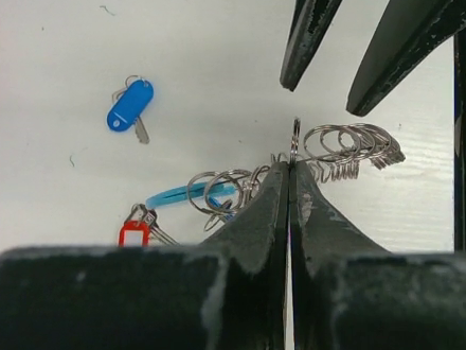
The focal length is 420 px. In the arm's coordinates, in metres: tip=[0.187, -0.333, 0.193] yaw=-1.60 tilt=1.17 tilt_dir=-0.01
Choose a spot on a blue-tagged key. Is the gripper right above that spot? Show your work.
Blue-tagged key: pixel (127, 109)
Spot straight below the gripper: (303, 206)
Error right in the picture: about -0.142 m
Error up in the picture: about 0.078 m
Picture right, in the arm's axes = (cos(yaw), sin(yaw)) = (cos(-1.60), sin(-1.60)) = (-0.029, -1.000)
Picture up, in the arm's axes = (-sin(yaw), cos(yaw)) = (1.000, -0.029)
Move = error right * picture right + error up * picture up = -0.142 * (-0.029, -1.000) + 0.078 * (1.000, -0.029) = (0.082, 0.140) m
Goal = tip + move = (0.187, -0.333) + (0.082, 0.140) = (0.269, -0.193) m
Distance to move = sqrt(0.082^2 + 0.140^2) = 0.162 m
Lined up (within 0.02 m)? 0.162 >= 0.02, so no
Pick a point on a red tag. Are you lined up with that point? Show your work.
Red tag: pixel (135, 232)
Spot straight below the gripper: (303, 206)
Error right in the picture: about -0.129 m
Error up in the picture: about -0.019 m
Picture right, in the arm's axes = (cos(yaw), sin(yaw)) = (cos(-1.60), sin(-1.60)) = (-0.029, -1.000)
Picture up, in the arm's axes = (-sin(yaw), cos(yaw)) = (1.000, -0.029)
Move = error right * picture right + error up * picture up = -0.129 * (-0.029, -1.000) + (-0.019) * (1.000, -0.029) = (-0.015, 0.130) m
Goal = tip + move = (0.187, -0.333) + (-0.015, 0.130) = (0.172, -0.203) m
Distance to move = sqrt((-0.015)^2 + 0.130^2) = 0.131 m
Lined up (within 0.02 m)? 0.131 >= 0.02, so no
